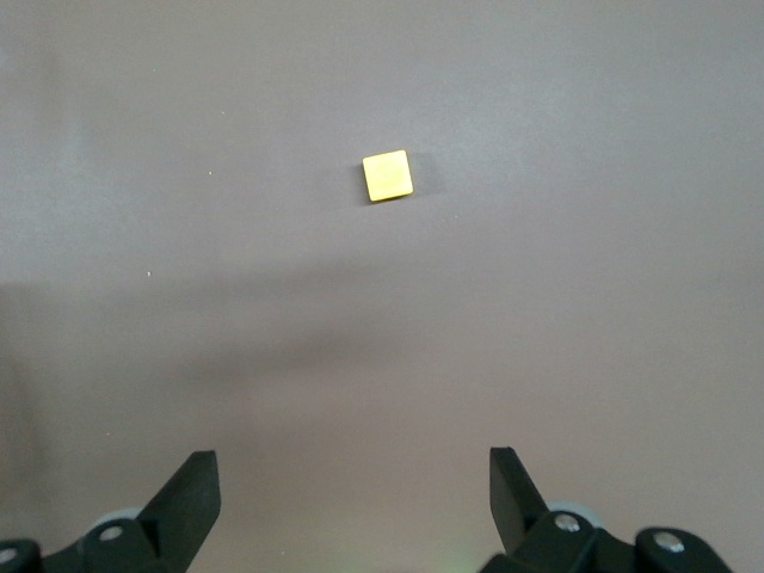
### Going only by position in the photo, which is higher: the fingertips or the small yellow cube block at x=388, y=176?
The small yellow cube block at x=388, y=176.

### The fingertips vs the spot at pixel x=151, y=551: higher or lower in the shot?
Higher.

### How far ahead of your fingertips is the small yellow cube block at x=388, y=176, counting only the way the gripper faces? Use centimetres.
Roughly 38.4 centimetres.

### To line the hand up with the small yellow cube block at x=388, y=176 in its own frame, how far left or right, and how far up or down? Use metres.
0.018 metres right, 0.145 metres up.

